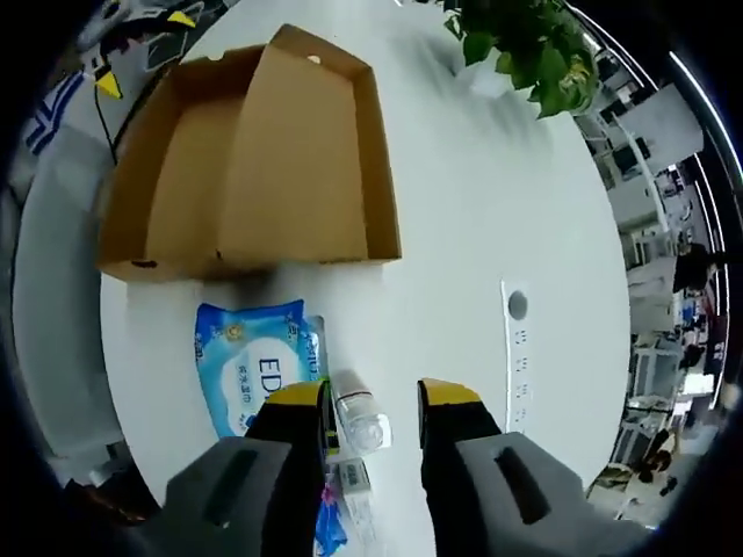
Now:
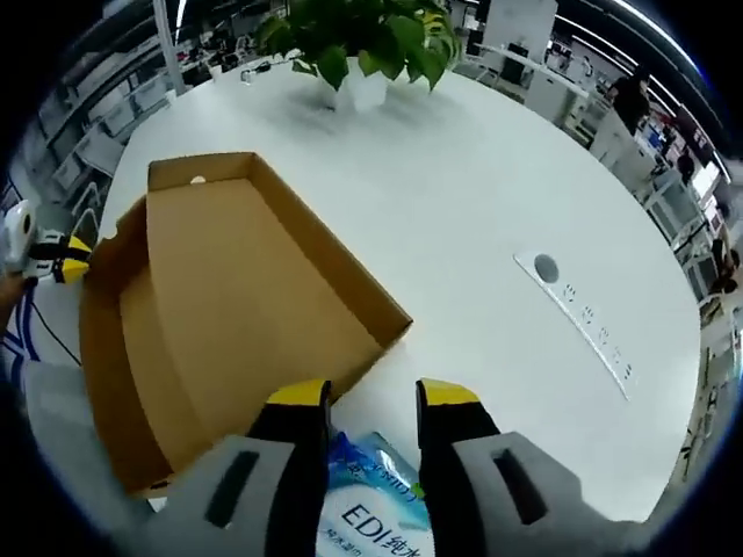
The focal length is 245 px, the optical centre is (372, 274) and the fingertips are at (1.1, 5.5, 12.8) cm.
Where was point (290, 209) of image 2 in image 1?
[370, 125]
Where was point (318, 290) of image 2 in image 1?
[351, 197]
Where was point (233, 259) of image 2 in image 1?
[311, 135]
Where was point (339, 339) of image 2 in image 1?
[344, 236]
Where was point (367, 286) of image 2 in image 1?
[389, 215]
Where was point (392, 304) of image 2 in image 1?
[396, 237]
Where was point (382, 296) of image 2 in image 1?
[394, 228]
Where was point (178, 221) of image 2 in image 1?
[283, 81]
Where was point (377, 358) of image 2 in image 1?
[353, 260]
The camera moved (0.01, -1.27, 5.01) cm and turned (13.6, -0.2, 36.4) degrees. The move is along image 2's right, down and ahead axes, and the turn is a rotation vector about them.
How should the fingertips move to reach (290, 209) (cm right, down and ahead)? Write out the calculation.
Same point in image 1: (370, 125)
Lens distortion: too large to triangulate
Estimated depth ≈ 24.1 cm
Right of the camera ≈ -8.6 cm
Down from the camera ≈ -6.8 cm
Offset = (right, down, depth) - fingertips = (-8.6, -6.8, 24.1) - (1.1, 5.5, 12.8) = (-9.7, -12.3, 11.3) cm
Between the fingers? no
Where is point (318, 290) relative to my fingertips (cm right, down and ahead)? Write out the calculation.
Same point in image 1: (351, 197)
Lens distortion: too large to triangulate
Estimated depth ≈ 21.6 cm
Right of the camera ≈ -4.9 cm
Down from the camera ≈ 1.5 cm
Offset = (right, down, depth) - fingertips = (-4.9, 1.5, 21.6) - (1.1, 5.5, 12.8) = (-6.0, -4.0, 8.8) cm
Between the fingers? no
